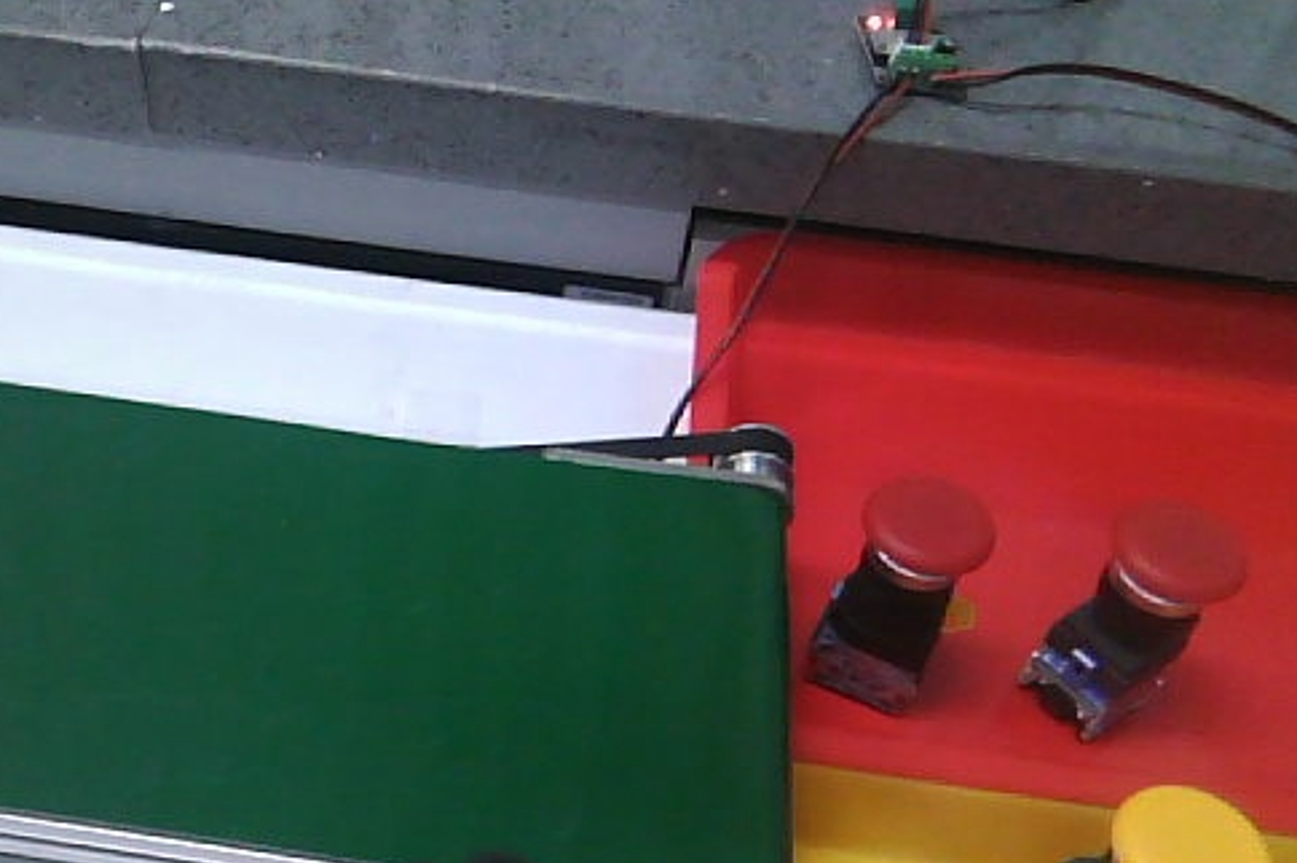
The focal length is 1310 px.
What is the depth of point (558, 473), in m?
0.407
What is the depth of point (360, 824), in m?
0.331
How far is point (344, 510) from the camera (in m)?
0.396
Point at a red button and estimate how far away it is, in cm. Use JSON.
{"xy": [925, 523], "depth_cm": 38.7}
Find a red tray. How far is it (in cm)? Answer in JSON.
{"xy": [1081, 395], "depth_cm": 53.6}
